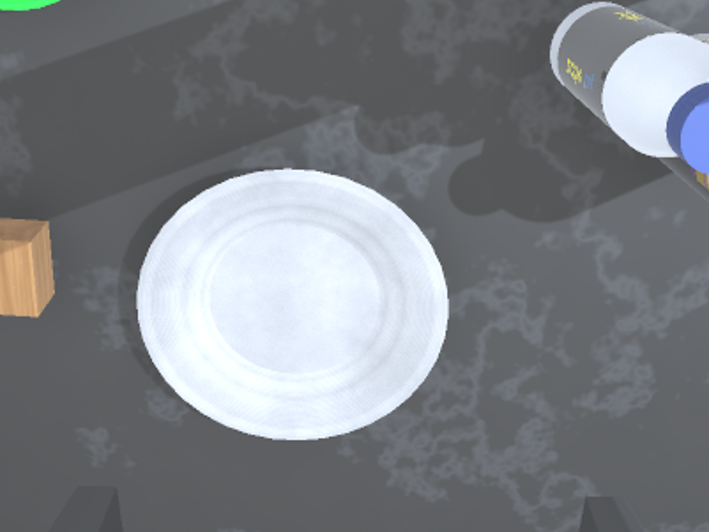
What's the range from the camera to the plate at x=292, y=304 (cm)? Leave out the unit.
45.6
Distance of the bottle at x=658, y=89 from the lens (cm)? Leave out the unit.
28.5
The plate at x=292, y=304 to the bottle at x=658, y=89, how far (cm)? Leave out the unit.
24.3
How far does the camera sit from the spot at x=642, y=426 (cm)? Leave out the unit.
50.5
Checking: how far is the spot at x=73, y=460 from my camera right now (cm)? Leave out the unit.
51.0
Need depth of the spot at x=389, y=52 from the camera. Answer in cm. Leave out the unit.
39.6
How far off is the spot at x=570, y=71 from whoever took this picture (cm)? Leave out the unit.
36.3
